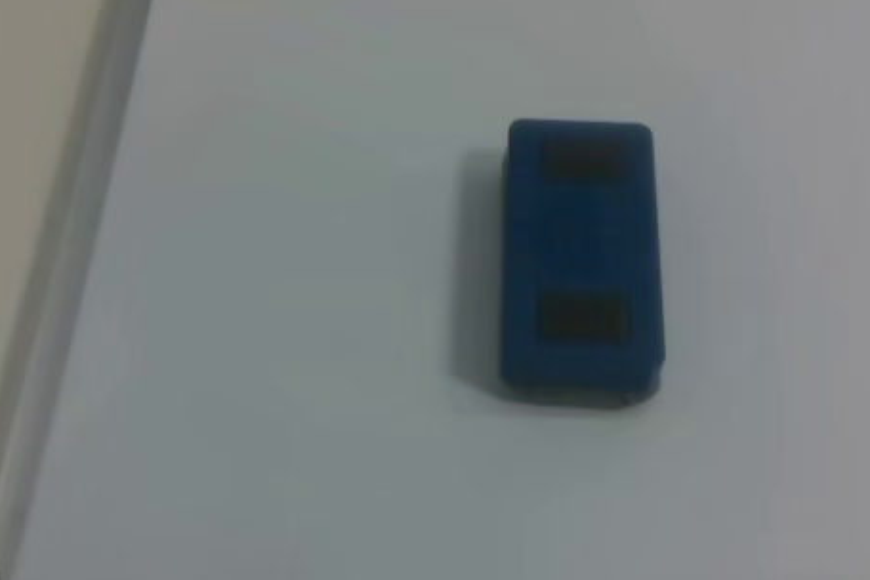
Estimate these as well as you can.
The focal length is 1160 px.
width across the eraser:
57 mm.
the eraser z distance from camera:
419 mm.
